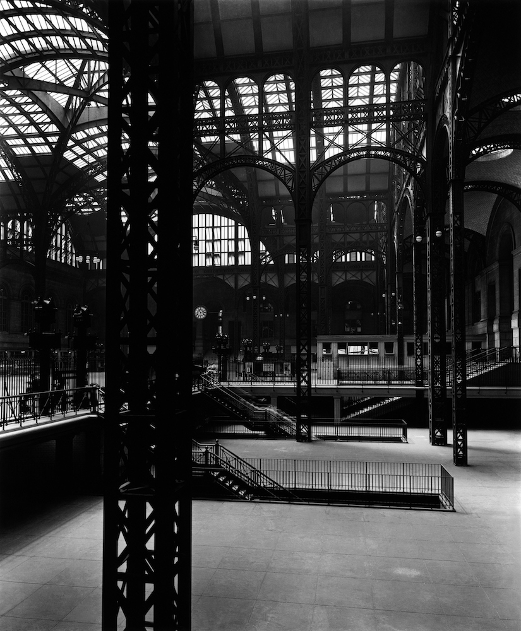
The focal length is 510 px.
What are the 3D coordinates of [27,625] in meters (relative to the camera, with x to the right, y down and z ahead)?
(-3.91, 5.20, 8.60)

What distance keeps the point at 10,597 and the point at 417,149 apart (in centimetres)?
2652

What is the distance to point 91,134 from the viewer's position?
43000mm

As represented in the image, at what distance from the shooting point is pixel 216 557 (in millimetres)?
11328

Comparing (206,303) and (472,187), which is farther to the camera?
(206,303)

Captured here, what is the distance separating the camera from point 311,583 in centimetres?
1008

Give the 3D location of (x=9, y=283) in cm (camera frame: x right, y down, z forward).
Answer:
(-2374, -308, 4850)

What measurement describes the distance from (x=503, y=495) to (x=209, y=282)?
48820 mm

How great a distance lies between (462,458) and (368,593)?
12.0 meters

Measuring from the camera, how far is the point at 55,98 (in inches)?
1496

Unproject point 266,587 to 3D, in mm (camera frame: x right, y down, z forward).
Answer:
(110, 5265, 9922)

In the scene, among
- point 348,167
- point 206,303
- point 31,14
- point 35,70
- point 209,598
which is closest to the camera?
point 209,598

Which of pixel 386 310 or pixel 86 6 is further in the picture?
pixel 386 310

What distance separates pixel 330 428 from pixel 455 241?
44.7ft

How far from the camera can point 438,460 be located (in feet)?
69.3

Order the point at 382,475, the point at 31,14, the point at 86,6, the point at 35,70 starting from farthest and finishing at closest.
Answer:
the point at 35,70 > the point at 31,14 > the point at 86,6 > the point at 382,475

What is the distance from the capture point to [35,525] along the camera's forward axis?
1380cm

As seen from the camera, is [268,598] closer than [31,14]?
Yes

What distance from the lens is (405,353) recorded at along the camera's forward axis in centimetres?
3791

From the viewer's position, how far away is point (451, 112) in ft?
66.4

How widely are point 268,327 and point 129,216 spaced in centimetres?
5559

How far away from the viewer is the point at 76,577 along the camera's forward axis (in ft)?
34.1

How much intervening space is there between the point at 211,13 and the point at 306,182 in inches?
370
